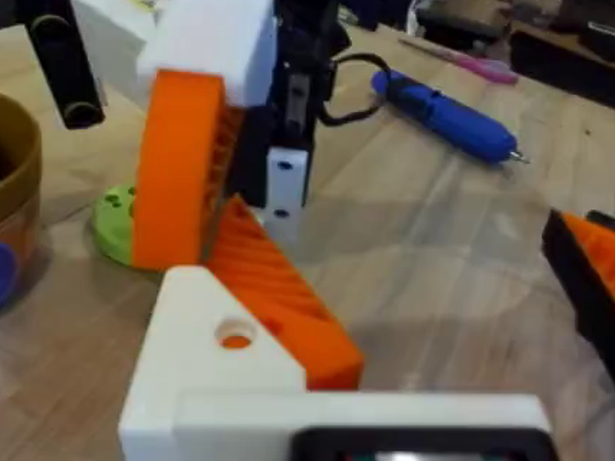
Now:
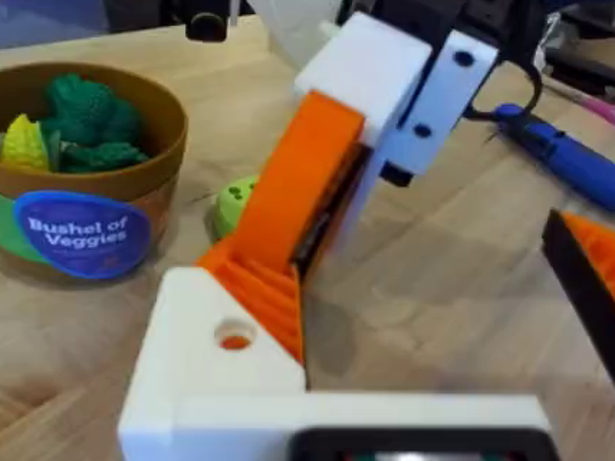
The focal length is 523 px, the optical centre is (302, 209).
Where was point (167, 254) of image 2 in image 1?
[40, 283]
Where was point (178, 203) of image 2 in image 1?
[45, 224]
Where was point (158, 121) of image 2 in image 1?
[4, 136]
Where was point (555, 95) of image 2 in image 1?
[428, 56]
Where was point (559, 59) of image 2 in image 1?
[429, 19]
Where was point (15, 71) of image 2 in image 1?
out of view
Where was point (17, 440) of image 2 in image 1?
out of view
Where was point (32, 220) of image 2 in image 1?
out of view
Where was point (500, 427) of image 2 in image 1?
on the gripper
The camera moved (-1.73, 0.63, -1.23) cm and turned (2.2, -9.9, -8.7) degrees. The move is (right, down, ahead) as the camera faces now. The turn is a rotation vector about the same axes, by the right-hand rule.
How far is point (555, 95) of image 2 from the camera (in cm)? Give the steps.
In image 1: (428, 56)
Lens distortion: small
Corrected for the turn = (428, 56) rotated by (-2.2, 9.9, 8.7) degrees = (549, 98)
Disparity in x = 549 - 555 = -6 px, too small to triangulate
Depth by eye ≈ 85.5 cm
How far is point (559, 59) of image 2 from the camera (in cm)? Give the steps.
In image 1: (429, 19)
Lens distortion: small
Corrected for the turn = (429, 19) rotated by (-2.2, 9.9, 8.7) degrees = (555, 59)
Disparity in x = 555 - 559 = -4 px, too small to triangulate
Depth by eye ≈ 144.8 cm
